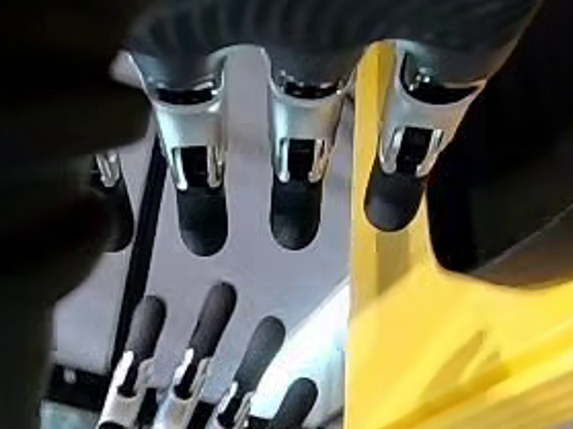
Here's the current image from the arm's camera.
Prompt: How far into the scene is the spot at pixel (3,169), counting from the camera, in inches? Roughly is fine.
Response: around 2 inches

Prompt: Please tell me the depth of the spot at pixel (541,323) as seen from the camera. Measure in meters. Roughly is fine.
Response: around 0.29 meters

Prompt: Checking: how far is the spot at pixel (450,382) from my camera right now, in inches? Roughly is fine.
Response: around 13 inches

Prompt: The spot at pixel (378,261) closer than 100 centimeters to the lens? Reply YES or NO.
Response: YES

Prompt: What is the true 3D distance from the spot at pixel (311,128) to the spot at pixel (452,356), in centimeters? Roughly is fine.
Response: around 22 centimeters

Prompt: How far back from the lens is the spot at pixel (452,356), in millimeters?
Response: around 333 millimeters

